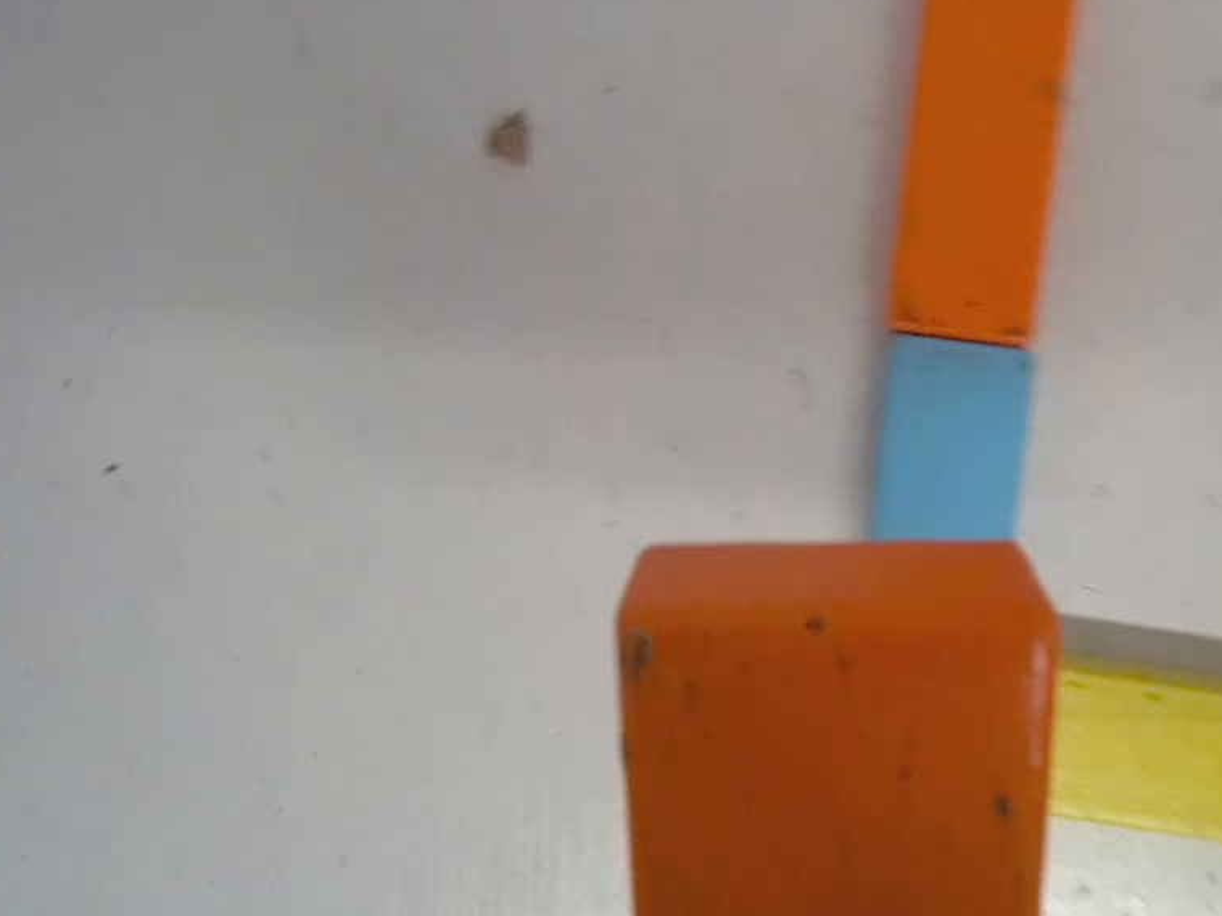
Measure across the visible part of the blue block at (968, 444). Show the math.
Real size ~ 2.7 cm
Endpoints: (881, 435), (1024, 451)
Size in pixels = sqrt((1024 - 881)**2 + (451 - 435)**2) = 144 px
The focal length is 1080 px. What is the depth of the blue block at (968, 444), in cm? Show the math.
Distance = focal length * real size / size in pixels = 1080 * 2.7 / 144 = 20.2 cm
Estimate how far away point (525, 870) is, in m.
0.232
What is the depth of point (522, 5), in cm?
21.8
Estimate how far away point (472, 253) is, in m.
0.222
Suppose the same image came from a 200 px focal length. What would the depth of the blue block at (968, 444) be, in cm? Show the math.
Distance = focal length * real size / size in pixels = 200 * 2.7 / 144 = 3.8 cm
